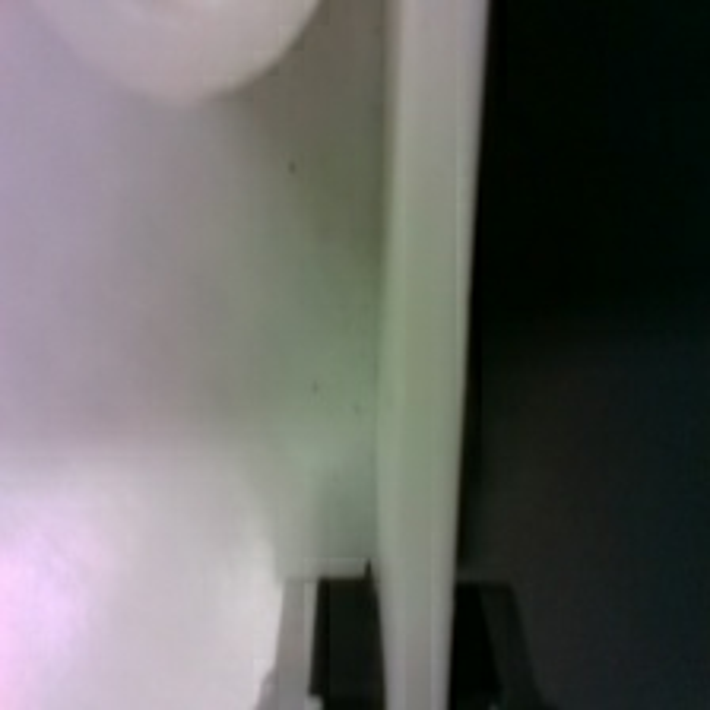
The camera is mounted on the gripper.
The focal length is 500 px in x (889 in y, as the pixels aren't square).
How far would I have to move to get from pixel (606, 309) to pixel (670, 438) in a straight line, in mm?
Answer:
~22 mm
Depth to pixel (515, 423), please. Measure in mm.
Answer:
Pixel (515, 423) sits about 75 mm away.
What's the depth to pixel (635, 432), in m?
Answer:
About 0.088 m.
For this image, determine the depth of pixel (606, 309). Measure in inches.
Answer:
3.2 in from the camera.
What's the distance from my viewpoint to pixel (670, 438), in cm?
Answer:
Approximately 9.0 cm.
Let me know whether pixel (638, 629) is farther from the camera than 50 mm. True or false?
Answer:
true
